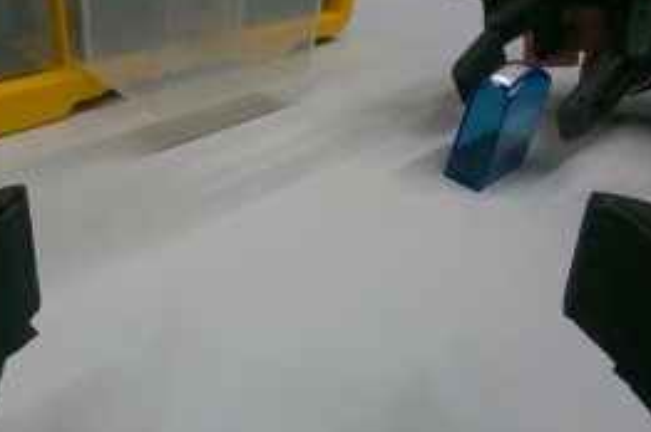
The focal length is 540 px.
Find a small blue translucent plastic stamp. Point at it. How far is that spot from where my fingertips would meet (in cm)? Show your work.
Where the fingertips would meet: at (297, 224), depth ≈ 11.4 cm
Small blue translucent plastic stamp: at (505, 105), depth ≈ 25.2 cm
Forward = object depth − fingertip depth = 25.2 − 11.4 = 13.8 cm
Right of the fingertips ≈ 11.0 cm
Down from the fingertips ≈ -4.7 cm
Distance = √(forward² + right² + down²) = √(13.8² + 11.0² + (-4.7)²) = 18.3 cm
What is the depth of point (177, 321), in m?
0.19
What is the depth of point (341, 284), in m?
0.21
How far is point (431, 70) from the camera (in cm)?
41.8
